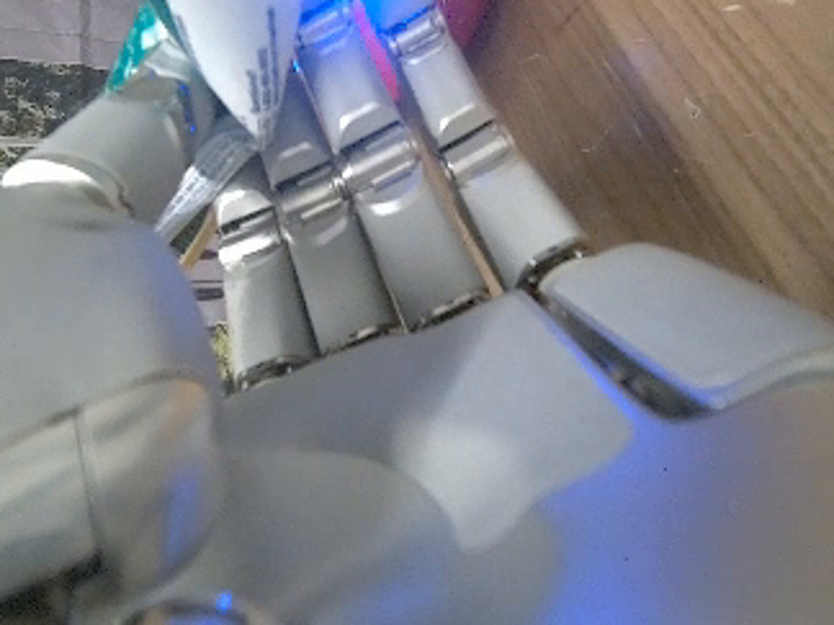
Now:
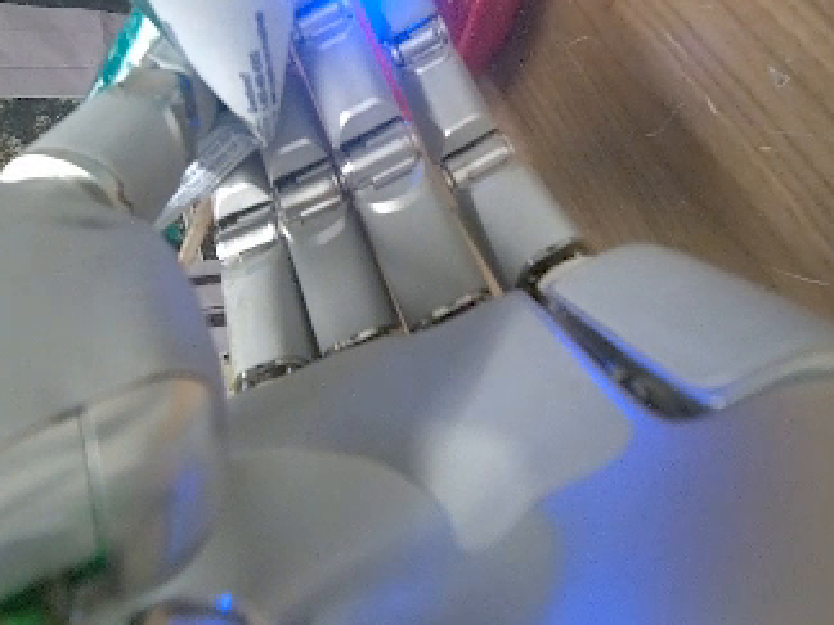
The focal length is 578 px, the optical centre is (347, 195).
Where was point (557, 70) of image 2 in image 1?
[509, 84]
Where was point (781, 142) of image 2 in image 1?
[690, 166]
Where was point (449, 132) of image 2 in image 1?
moved
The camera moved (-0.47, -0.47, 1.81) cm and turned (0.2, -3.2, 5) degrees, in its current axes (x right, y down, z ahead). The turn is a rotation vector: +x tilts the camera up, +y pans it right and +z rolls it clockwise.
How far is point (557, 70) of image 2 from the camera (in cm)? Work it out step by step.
In image 1: (509, 84)
Lens distortion: small, but non-square pixels can throw off triangulation
Depth: about 28.8 cm
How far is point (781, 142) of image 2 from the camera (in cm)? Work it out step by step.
In image 1: (690, 166)
Lens distortion: small
Corrected for the turn = (690, 166) rotated by (-0.2, 3.2, -5) degrees = (731, 135)
Shift in x = 731 - 781 = -50 px
Pixels from centre = 731 - 347 = 384 px
Depth = (focal length * move right - pixels from centre * move ahead) / shift = (578 * (-0.47) - 384 * 1.81) / (-50) = (-271.66 - 695.04) / (-50) = -966.7 / (-50) = 19.3 cm
